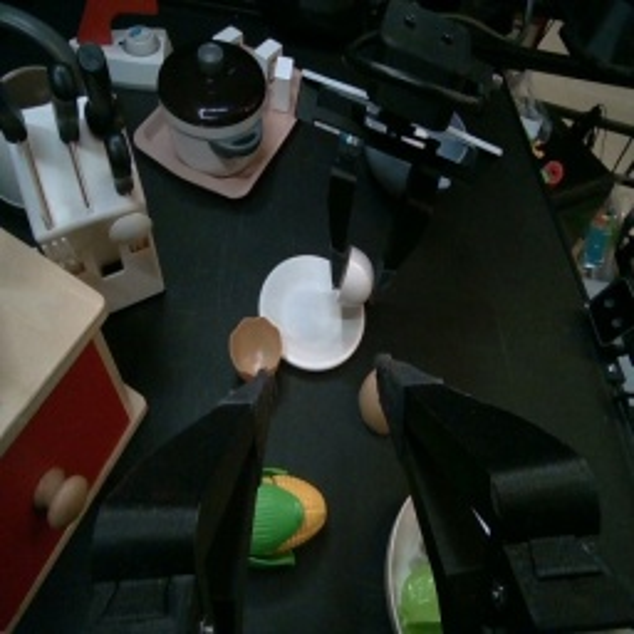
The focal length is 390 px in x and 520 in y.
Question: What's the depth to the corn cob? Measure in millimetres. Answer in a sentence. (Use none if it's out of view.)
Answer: The corn cob sits 276 millimetres from the camera.

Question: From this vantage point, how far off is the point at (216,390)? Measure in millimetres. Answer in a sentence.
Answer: The z-distance from the camera to the point at (216,390) is 352 millimetres.

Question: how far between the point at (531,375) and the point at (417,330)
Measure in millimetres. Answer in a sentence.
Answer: The distance separating the point at (531,375) and the point at (417,330) is roughly 123 millimetres.

